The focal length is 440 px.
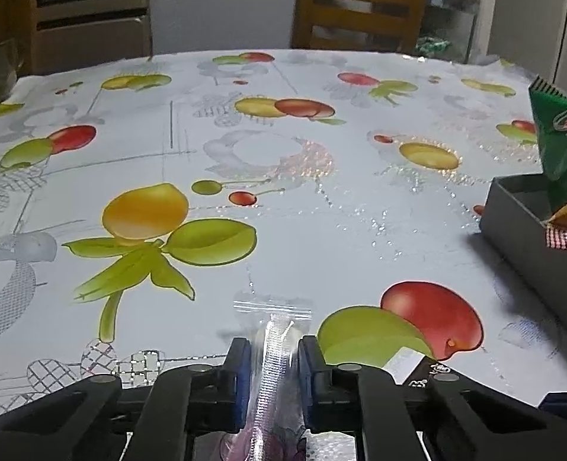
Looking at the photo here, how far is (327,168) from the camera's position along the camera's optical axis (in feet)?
1.07

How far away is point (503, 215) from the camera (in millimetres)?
247

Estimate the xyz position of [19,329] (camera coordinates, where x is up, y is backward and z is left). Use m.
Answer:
(-0.046, -0.179, 0.125)

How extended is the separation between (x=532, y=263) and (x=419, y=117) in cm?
26.3

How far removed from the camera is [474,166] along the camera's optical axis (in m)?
0.36

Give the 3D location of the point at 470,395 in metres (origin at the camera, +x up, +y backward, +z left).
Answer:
(-0.035, -0.085, -0.041)

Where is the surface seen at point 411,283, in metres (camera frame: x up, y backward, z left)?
(-0.028, -0.227, -0.068)

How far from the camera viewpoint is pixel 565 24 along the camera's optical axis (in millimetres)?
1930

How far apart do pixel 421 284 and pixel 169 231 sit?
142 mm

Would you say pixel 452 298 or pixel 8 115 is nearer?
pixel 452 298

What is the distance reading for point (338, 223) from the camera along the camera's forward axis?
0.27 m

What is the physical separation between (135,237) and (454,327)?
0.576ft

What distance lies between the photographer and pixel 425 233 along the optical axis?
10.49 inches

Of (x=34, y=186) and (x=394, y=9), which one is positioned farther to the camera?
(x=394, y=9)

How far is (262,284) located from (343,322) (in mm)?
45

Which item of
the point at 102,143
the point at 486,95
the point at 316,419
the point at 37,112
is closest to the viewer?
the point at 316,419

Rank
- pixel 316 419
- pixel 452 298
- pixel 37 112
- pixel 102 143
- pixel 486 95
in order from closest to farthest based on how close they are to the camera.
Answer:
pixel 316 419, pixel 452 298, pixel 102 143, pixel 37 112, pixel 486 95

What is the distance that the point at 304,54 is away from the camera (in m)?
0.64

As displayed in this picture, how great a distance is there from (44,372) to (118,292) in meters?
0.06

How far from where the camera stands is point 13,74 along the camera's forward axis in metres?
0.46

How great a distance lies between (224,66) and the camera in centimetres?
55.2

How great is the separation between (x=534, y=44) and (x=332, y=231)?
263.9 centimetres

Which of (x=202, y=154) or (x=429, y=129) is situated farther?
(x=429, y=129)
